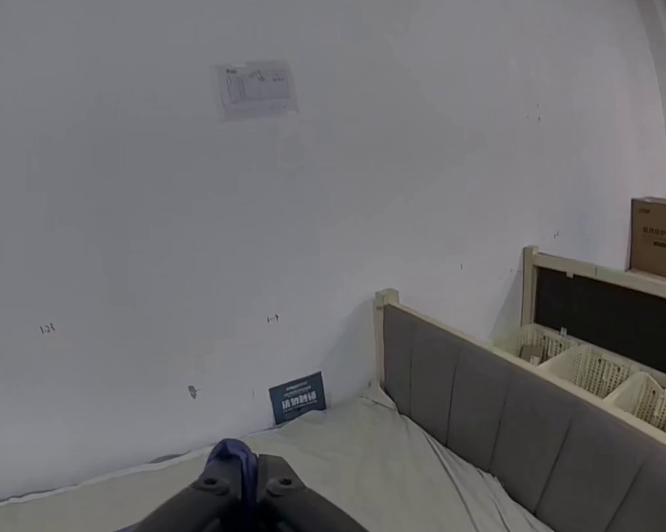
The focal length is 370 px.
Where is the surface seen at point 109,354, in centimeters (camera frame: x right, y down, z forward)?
(-57.4, 22.8, 82.5)

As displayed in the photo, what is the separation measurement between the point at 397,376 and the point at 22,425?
3.595ft

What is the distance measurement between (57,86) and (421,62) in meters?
1.115

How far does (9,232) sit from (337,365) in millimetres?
1024

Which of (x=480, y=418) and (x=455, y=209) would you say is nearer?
(x=480, y=418)

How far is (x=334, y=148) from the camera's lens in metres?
1.056

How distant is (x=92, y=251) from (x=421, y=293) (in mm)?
1032

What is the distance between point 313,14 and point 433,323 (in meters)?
0.939

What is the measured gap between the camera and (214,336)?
0.959 metres

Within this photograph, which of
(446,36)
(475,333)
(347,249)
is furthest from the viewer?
(475,333)

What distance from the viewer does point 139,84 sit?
30.61 inches

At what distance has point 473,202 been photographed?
4.418 ft

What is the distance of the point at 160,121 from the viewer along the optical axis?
2.687 feet

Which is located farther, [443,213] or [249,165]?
[443,213]

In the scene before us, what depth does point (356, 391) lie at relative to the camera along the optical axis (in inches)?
47.70

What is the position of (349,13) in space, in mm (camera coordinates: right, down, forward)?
(87, -794, 1017)

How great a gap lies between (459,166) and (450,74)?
34.2 cm

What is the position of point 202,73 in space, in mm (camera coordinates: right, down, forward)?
(-316, -512, 850)

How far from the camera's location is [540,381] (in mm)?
608

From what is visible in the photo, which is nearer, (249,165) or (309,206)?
(249,165)

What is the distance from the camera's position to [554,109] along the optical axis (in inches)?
62.09

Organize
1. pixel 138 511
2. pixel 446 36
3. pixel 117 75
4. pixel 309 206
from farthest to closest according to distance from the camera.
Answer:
pixel 446 36
pixel 309 206
pixel 117 75
pixel 138 511

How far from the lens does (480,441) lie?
738mm
